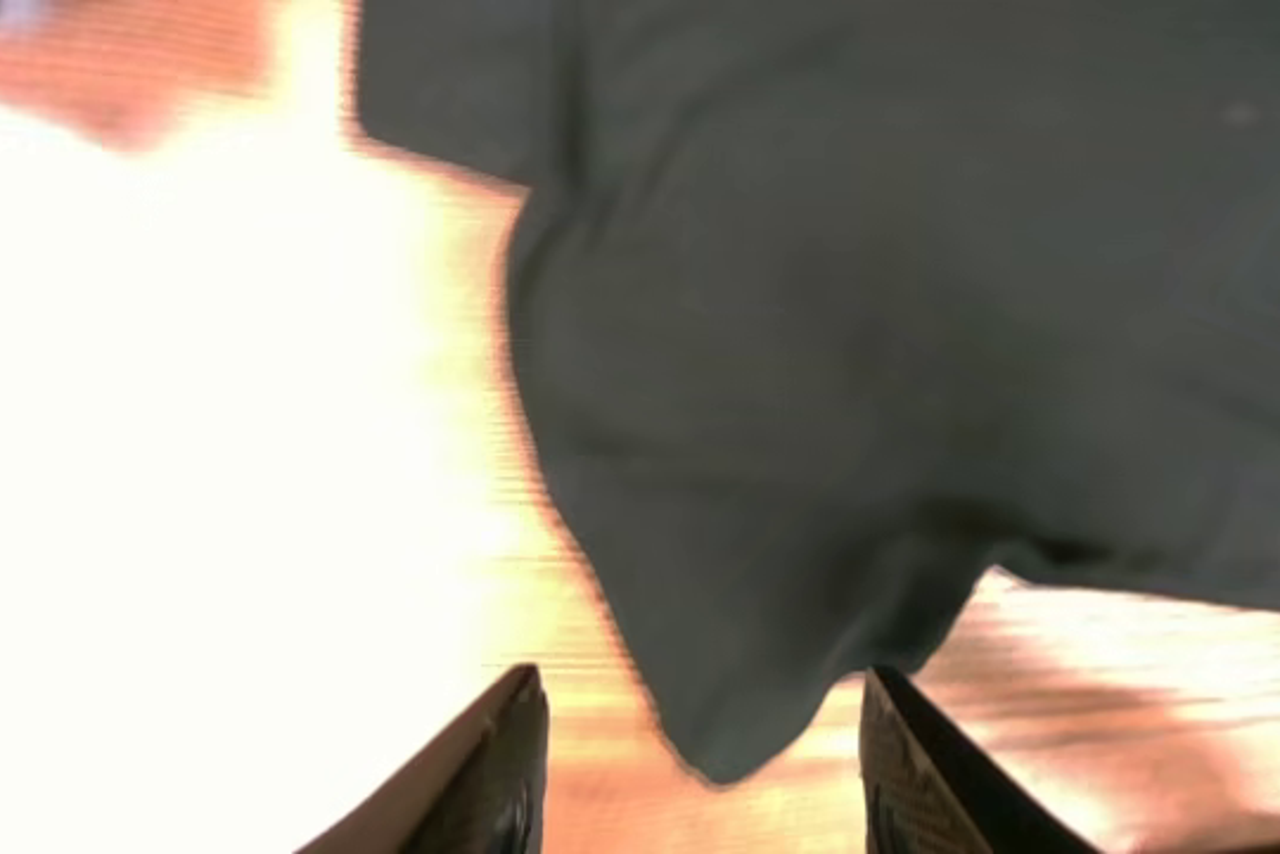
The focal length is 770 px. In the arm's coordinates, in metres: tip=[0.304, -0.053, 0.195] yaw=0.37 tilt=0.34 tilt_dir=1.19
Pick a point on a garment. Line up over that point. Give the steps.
Garment: pixel (989, 269)
Where the gripper would land: (581, 405)
Error right in the picture ≈ 0.171 m
Error up in the picture ≈ 0.052 m
Picture right, in the arm's axes = (cos(yaw), sin(yaw)) = (cos(0.37), sin(0.37)) = (0.932, 0.362)
Picture up, in the arm's axes = (-sin(yaw), cos(yaw)) = (-0.362, 0.932)
Move = error right · picture right + error up · picture up = 0.171 · (0.932, 0.362) + 0.052 · (-0.362, 0.932) = (0.141, 0.110) m
New position = tip + move = (0.304, -0.053) + (0.141, 0.110) = (0.445, 0.057) m
Length of the move = √(0.141² + 0.110²) = 0.179 m
Already lined up (within 0.02 m)? 0.179 ≥ 0.02, so no
